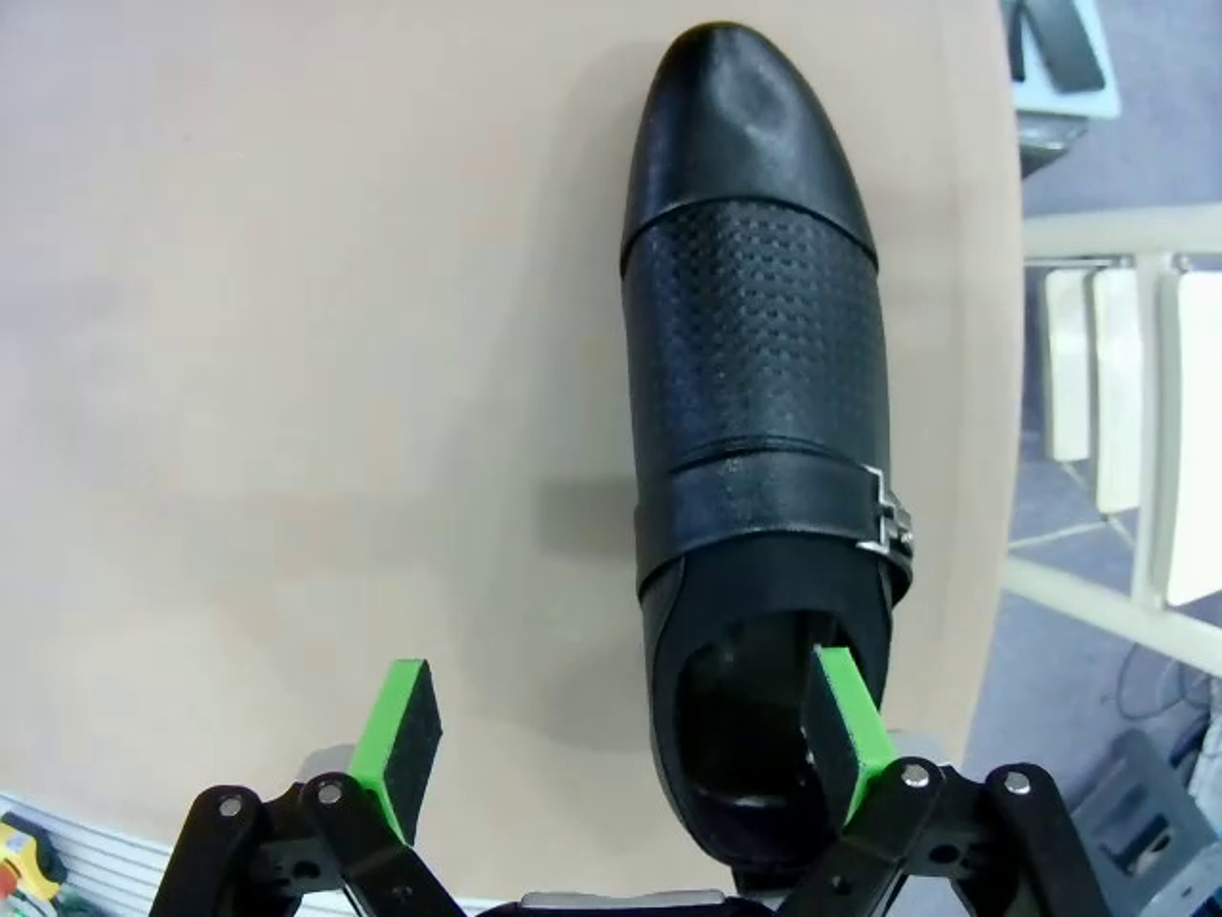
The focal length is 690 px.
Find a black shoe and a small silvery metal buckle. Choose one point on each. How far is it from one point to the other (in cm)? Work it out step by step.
Black shoe: at (774, 539), depth ~ 15.9 cm
Small silvery metal buckle: at (892, 516), depth ~ 17.3 cm
Difference in the image plane ~ 3.6 cm
Depth difference = 17.3 - 15.9 = 1.4 cm
Distance = sqrt(difference in the image plane**2 + depth difference**2) = sqrt(3.6**2 + 1.4**2) = 3.9 cm
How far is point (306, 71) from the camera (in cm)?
21.4
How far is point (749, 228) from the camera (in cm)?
18.1
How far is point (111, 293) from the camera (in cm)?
23.5
